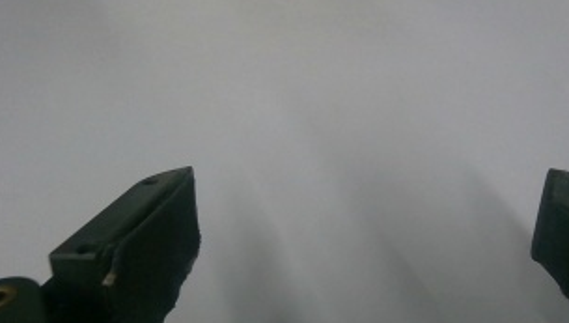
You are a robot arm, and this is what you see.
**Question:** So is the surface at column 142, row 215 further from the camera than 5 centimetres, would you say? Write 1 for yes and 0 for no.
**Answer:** 1

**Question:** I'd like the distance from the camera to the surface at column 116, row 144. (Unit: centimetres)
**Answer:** It's 17.0 centimetres away.

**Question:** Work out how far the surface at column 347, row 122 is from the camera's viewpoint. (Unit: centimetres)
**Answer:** Approximately 16.7 centimetres.

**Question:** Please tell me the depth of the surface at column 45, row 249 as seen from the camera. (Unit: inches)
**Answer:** The depth is 5.9 inches.

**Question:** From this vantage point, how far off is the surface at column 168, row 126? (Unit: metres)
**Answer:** About 0.173 metres.

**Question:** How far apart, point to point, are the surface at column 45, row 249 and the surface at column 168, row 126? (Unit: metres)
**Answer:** They're about 0.063 metres apart.

